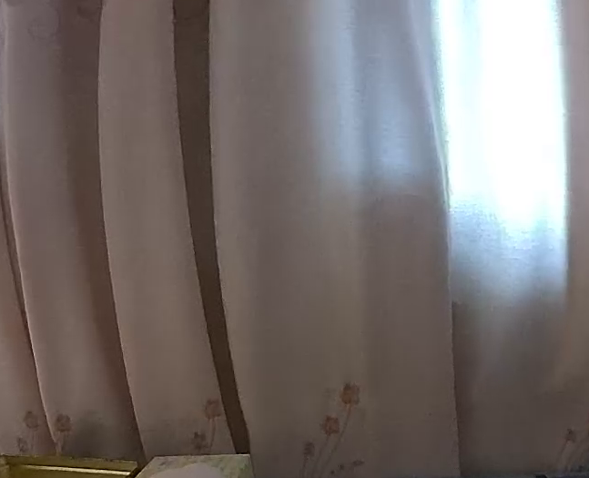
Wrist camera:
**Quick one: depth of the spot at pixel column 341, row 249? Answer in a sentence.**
From where the picture was taken, the spot at pixel column 341, row 249 is about 440 millimetres away.

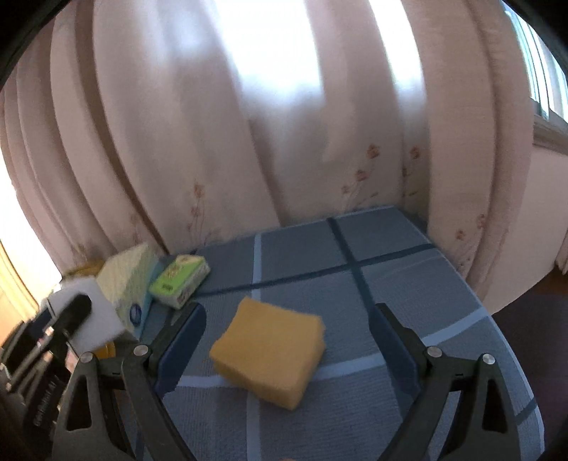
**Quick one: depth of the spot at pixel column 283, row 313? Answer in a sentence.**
From where the picture was taken, the spot at pixel column 283, row 313 is about 142 millimetres away.

